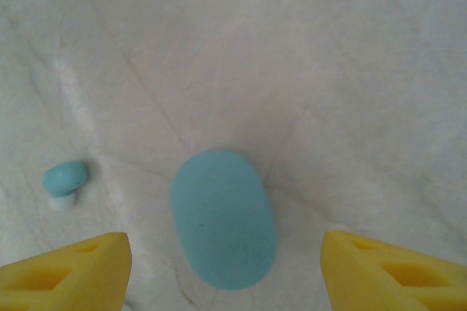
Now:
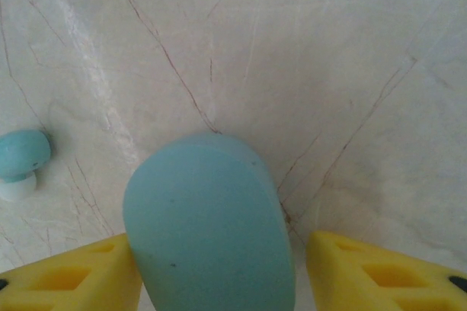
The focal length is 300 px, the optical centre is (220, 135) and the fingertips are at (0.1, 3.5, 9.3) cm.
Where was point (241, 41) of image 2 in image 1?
[207, 102]
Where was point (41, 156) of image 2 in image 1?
[81, 178]
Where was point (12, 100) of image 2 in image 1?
[62, 144]
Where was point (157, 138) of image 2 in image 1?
[156, 163]
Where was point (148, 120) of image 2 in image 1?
[151, 152]
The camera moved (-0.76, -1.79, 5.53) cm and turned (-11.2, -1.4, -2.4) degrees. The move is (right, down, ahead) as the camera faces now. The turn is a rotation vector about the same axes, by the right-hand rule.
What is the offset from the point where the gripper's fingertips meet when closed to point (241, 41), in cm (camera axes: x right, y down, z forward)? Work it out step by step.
In image 1: (207, 102)
Lens distortion: small
With the camera's turn undone = (207, 102) rotated by (11.2, 1.4, 2.4) degrees = (217, 40)
Parallax in x = 217 - 241 = -24 px
Pixels from centre = 217 - 220 = -3 px
Depth = (focal length × move right - pixels from centre × move ahead) / parallax = (300 × (-0.76) - (-3) × 5.53) / (-24) = (-228 - (-16.59)) / (-24) = -211.41 / (-24) = 8.8 cm
Right of the camera = (x - centre x) × depth / focal length = (241 - 220) × 8.8 / 300 = 0.6 cm
Down from the camera = (y - centre y) × depth / focal length = (41 - 135) × 8.8 / 300 = -2.8 cm
Offset = (right, down, depth) - fingertips = (0.6, -2.8, 8.8) - (0.1, 3.5, 9.3) = (0.5, -6.3, -0.5) cm
If I closed now, would that point be between the fingertips? no
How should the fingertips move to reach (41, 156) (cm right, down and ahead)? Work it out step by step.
In image 1: (81, 178)
Lens distortion: small
With the camera's turn undone = (81, 178) rotated by (11.2, 1.4, 2.4) degrees = (90, 113)
Parallax in x = 90 - 41 = 49 px
Pixels from centre = 90 - 220 = -130 px
Depth = (focal length × move right - pixels from centre × move ahead) / parallax = (300 × (-0.76) - (-130) × 5.53) / 49 = (-228 - (-718.9)) / 49 = 490.9 / 49 = 10.0 cm
Right of the camera = (x - centre x) × depth / focal length = (41 - 220) × 10.0 / 300 = -6.0 cm
Down from the camera = (y - centre y) × depth / focal length = (156 - 135) × 10.0 / 300 = 0.7 cm
Offset = (right, down, depth) - fingertips = (-6.0, 0.7, 10.0) - (0.1, 3.5, 9.3) = (-6.1, -2.8, 0.7) cm
If I closed now, would that point be between the fingertips? no
